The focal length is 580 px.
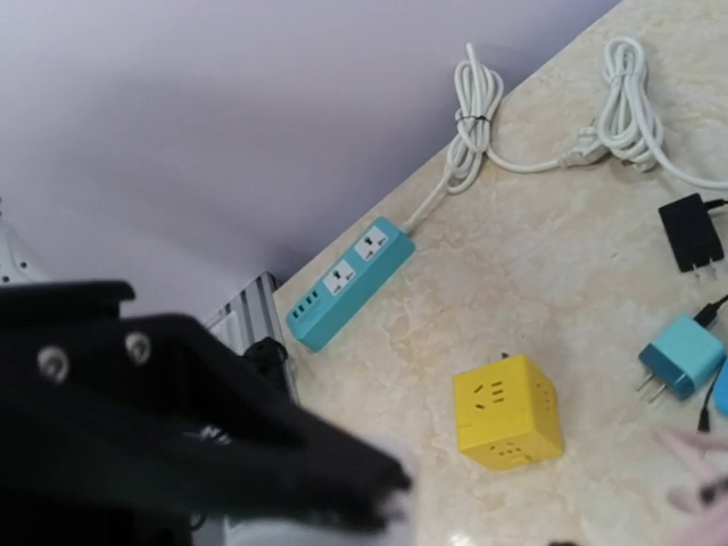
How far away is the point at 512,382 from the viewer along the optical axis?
0.386 meters

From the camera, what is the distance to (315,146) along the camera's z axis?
0.672m

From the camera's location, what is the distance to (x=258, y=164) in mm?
665

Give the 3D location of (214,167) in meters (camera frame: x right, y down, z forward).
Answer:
(-0.166, -0.122, 0.652)

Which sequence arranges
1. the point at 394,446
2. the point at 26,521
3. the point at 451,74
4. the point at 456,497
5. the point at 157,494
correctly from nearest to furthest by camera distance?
the point at 157,494, the point at 26,521, the point at 456,497, the point at 394,446, the point at 451,74

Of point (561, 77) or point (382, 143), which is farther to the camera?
point (382, 143)

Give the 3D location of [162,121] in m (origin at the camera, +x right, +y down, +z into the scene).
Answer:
(-0.213, -0.165, 0.601)

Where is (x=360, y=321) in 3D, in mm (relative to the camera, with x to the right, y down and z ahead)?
(2, 50, 603)

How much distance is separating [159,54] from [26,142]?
0.176 meters

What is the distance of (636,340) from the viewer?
0.404m

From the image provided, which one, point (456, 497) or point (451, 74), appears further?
point (451, 74)

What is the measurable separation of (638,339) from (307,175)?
42.8cm

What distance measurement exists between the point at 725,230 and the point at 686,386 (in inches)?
5.37

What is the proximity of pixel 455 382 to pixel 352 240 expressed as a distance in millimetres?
305

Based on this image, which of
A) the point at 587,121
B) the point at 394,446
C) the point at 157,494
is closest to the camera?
the point at 157,494

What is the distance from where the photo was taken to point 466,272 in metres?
0.545

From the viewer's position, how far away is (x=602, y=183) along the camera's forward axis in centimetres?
49.7

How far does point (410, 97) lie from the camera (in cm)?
66.5

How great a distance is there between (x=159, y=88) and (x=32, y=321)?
534 mm

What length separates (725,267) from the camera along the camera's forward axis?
38.5 cm

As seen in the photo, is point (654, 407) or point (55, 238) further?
point (55, 238)

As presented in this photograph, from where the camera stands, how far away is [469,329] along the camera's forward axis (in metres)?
0.508

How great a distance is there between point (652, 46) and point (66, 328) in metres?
0.615
